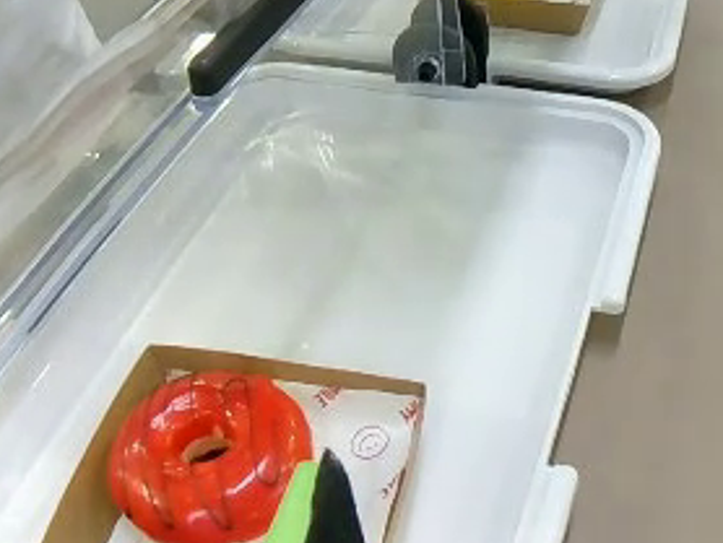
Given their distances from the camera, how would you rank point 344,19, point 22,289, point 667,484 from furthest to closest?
point 344,19 > point 667,484 > point 22,289

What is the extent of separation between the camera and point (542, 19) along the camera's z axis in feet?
2.23

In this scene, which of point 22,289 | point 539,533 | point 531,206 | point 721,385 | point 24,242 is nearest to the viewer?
point 22,289

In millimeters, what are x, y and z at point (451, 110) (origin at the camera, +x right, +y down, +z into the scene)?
(58, -106, 610)

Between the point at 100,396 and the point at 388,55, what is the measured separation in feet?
1.05

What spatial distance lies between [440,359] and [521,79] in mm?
248

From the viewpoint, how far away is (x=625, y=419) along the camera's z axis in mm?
436

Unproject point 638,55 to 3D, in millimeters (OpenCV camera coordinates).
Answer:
(195, -153, 637)

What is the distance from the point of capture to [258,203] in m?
0.58

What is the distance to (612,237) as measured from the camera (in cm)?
49.4

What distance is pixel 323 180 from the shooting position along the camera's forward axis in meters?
0.59

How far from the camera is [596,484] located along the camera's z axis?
412mm

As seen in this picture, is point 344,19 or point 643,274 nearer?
point 643,274

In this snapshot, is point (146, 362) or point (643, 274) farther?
point (643, 274)

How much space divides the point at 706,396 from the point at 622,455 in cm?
5.5

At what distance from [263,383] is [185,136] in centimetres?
14.7

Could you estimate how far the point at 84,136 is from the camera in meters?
0.34

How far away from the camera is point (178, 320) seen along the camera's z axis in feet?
1.69

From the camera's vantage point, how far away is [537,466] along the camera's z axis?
0.40 m

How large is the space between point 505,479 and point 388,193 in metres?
0.21

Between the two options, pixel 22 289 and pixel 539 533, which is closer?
pixel 22 289

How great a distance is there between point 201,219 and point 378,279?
12.8cm

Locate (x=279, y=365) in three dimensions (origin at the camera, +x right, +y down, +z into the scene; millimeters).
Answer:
(-39, 44, 442)
